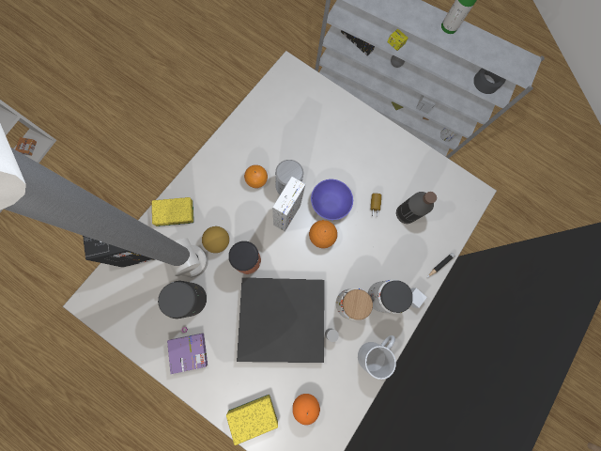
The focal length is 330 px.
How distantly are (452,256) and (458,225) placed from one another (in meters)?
0.105

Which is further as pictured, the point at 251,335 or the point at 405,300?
the point at 251,335

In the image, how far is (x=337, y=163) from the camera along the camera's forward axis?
98.8 cm

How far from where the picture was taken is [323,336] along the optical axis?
2.795ft

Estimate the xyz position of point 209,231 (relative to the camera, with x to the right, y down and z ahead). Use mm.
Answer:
(-234, 16, 850)

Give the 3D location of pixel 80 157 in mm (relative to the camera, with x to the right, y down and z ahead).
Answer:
(-1208, -374, 1805)

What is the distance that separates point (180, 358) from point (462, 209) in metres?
0.883

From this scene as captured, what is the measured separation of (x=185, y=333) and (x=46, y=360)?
4.011 ft

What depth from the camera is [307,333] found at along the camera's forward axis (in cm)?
85.1

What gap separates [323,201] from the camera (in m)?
0.954

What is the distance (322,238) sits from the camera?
86.5 centimetres

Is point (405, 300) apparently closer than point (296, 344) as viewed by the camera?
Yes

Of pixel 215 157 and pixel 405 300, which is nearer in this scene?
pixel 405 300

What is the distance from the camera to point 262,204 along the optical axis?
94.5 cm

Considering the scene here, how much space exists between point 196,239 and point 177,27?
1.742m

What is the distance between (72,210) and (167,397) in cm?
155.1

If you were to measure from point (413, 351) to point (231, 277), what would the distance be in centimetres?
88.6

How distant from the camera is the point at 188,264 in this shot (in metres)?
0.762

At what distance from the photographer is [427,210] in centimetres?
84.4

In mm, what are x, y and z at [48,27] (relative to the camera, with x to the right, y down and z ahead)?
(-1507, -1181, 1965)

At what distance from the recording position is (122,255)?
751 millimetres
